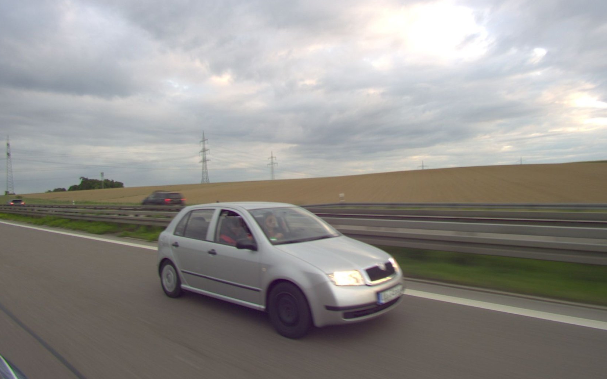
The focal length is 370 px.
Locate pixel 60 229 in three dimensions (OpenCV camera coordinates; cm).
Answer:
(-1280, 208, 1935)

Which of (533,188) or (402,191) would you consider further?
(402,191)

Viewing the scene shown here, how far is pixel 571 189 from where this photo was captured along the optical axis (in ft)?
177

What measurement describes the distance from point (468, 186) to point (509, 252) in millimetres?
70017

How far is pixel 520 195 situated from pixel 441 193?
1280 cm

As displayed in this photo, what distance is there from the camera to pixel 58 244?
491 inches

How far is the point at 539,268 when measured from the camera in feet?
20.6

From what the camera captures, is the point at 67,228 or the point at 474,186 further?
the point at 474,186

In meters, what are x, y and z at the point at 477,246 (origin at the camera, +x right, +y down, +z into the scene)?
(3.13, 0.98, 6.54)

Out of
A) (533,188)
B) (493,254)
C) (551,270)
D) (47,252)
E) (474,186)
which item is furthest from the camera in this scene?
(474,186)

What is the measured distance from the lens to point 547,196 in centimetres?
4849

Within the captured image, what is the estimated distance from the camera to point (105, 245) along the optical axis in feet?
39.6

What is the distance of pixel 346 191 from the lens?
262 ft

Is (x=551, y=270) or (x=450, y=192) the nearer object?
(x=551, y=270)

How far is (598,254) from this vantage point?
5500 mm

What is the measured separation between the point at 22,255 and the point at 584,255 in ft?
41.5

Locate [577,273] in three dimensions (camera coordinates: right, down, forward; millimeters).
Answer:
(4435, 1324, 5896)

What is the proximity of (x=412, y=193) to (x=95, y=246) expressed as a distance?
59962mm

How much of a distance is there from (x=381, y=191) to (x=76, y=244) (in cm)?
6635

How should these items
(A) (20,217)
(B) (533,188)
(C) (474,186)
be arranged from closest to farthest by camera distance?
(A) (20,217)
(B) (533,188)
(C) (474,186)

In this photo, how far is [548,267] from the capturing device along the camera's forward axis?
6.23 meters

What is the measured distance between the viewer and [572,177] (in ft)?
241

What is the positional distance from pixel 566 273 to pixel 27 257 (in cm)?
1214
